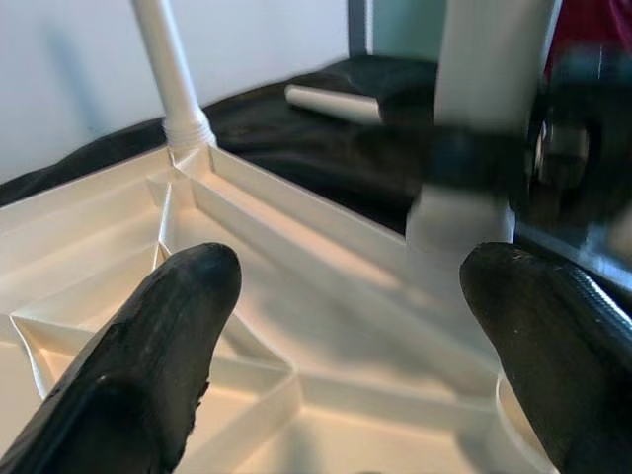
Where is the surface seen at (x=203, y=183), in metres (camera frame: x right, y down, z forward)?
(-0.119, -0.054, 0.403)

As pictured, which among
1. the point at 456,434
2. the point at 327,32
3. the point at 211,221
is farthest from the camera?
the point at 327,32

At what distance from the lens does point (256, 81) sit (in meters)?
0.68

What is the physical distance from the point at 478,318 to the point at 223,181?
0.34 m

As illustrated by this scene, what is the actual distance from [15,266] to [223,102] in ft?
1.36

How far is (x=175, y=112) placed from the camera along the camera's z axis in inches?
15.71

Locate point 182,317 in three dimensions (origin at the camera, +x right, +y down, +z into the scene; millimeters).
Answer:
(-24, 14, 70)

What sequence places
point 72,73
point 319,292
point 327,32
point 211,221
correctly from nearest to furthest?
1. point 319,292
2. point 211,221
3. point 72,73
4. point 327,32

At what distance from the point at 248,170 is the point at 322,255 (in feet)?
0.43

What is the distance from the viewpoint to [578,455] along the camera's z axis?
65mm

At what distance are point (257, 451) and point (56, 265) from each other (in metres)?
0.24

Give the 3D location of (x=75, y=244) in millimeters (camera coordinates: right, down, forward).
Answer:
(-210, 6, 339)

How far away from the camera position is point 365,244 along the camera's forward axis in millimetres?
287

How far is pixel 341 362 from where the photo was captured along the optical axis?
0.22 metres

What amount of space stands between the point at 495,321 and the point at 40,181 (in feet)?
1.78

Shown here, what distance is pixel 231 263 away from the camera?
9.8 centimetres

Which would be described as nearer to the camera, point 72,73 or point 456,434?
point 456,434

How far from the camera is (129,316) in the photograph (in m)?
0.07

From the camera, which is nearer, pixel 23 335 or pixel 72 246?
pixel 23 335

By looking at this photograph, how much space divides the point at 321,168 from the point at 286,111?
23.7 centimetres

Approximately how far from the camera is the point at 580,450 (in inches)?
2.56

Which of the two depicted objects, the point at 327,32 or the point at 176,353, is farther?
the point at 327,32

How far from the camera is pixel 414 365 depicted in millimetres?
213
